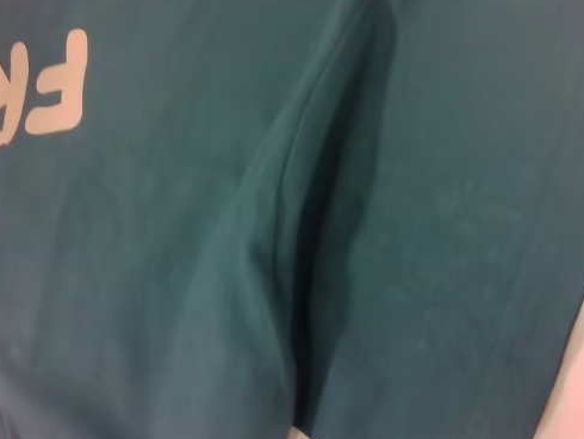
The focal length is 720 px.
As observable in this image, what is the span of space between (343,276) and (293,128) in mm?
55

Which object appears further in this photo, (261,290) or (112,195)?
(112,195)

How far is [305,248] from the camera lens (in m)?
0.26

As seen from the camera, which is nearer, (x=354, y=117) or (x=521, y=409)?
(x=521, y=409)

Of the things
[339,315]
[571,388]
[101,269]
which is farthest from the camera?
[101,269]

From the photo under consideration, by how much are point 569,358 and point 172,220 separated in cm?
15.7

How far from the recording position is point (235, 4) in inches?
11.74

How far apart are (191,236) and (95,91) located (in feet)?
0.29

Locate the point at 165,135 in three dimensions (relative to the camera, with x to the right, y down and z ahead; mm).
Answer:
(-53, -35, 302)

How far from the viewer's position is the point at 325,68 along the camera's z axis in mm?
259

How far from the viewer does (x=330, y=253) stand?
25.9cm

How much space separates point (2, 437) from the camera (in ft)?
1.02

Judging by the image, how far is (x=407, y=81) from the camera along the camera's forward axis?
0.26m

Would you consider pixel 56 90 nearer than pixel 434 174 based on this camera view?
No

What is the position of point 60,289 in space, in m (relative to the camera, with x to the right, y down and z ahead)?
(-0.099, 0.030, 0.313)

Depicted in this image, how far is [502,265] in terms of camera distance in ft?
0.76

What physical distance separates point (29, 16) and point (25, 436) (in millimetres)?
195

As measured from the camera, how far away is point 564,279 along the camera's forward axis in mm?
224

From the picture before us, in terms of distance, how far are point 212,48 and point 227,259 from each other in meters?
0.10

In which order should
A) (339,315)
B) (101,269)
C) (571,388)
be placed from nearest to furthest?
1. (571,388)
2. (339,315)
3. (101,269)

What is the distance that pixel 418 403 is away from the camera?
23.6 cm

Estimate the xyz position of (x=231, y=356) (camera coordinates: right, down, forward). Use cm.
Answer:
(-2.0, 4.6, 24.7)

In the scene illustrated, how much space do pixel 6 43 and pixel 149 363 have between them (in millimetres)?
181
